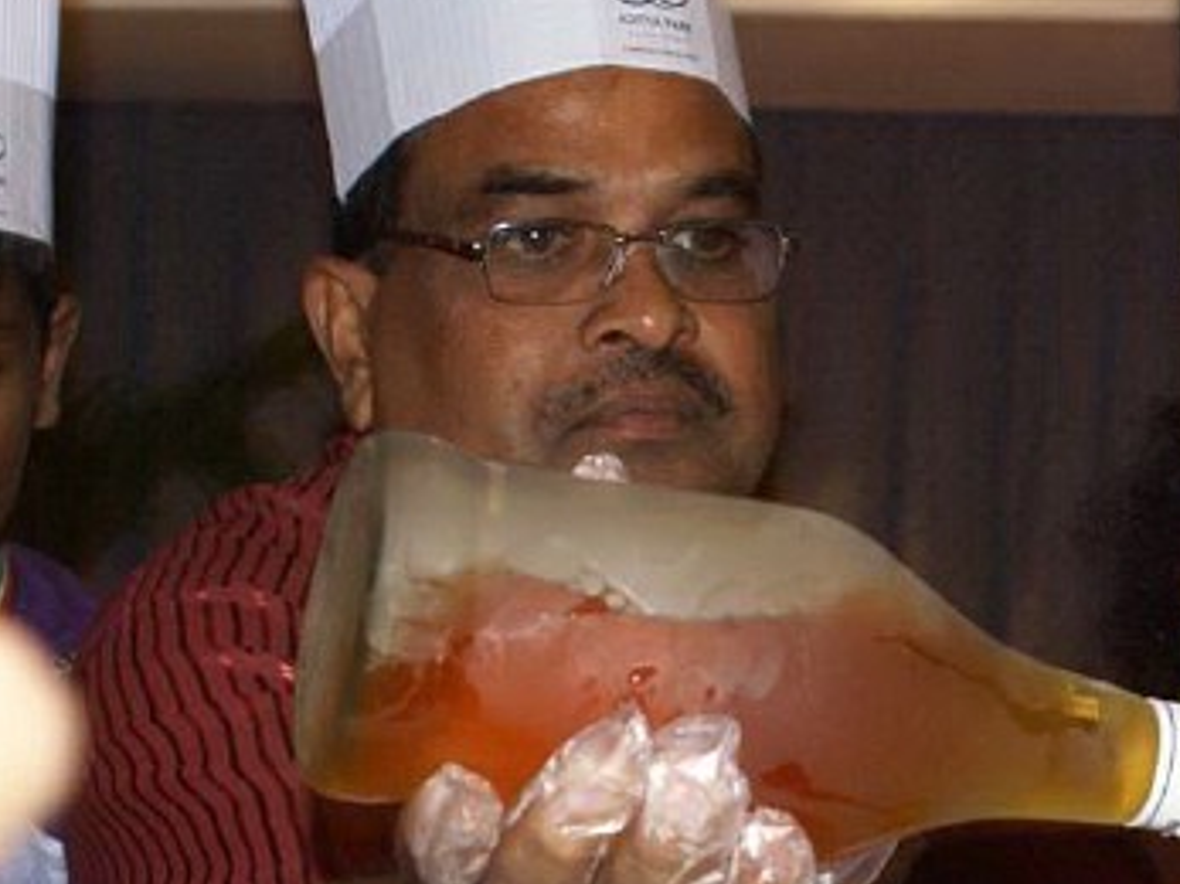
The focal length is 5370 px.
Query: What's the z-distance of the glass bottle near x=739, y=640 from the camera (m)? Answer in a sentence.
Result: The glass bottle near x=739, y=640 lies at roughly 1.54m from the camera.
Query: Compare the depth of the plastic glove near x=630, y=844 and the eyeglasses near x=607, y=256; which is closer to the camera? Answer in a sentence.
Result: Comparing how far the plastic glove near x=630, y=844 and the eyeglasses near x=607, y=256 are from the camera, the nearer is the plastic glove.
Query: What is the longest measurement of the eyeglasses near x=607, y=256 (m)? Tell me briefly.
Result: End to end, the eyeglasses near x=607, y=256 span about 0.15m.
